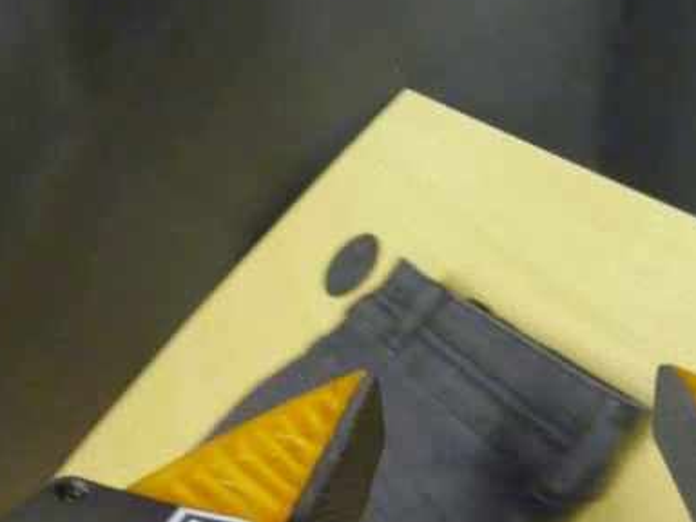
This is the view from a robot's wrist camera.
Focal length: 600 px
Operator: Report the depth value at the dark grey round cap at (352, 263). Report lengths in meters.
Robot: Its depth is about 0.387 meters.
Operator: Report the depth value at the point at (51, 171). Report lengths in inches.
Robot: Looks like 15.8 inches.
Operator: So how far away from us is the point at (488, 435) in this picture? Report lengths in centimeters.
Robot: Approximately 21.4 centimeters.
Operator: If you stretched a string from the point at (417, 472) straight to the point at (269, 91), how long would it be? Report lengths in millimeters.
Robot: I'd say 347 millimeters.
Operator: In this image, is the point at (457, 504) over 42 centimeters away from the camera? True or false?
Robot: false
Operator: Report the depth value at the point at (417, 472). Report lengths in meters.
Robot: Looks like 0.233 meters.
